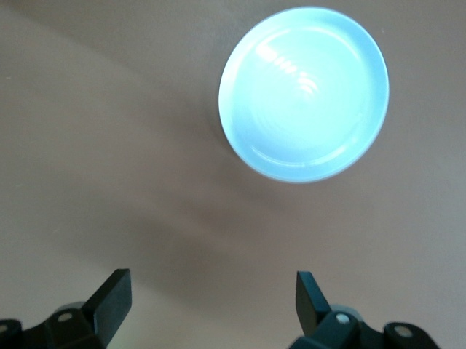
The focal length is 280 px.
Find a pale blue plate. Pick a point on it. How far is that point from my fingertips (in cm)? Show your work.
Where the fingertips would meet: at (216, 278), depth ≈ 16.4 cm
Pale blue plate: at (303, 94), depth ≈ 31.0 cm
Forward = object depth − fingertip depth = 31.0 − 16.4 = 14.6 cm
Right of the fingertips ≈ 8.6 cm
Down from the fingertips ≈ -14.9 cm
Straight-line distance = √(forward² + right² + down²) = √(14.6² + 8.6² + (-14.9)²) = 22.6 cm
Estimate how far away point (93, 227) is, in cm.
36.9
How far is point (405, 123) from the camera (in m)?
0.318
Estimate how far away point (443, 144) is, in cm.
32.4
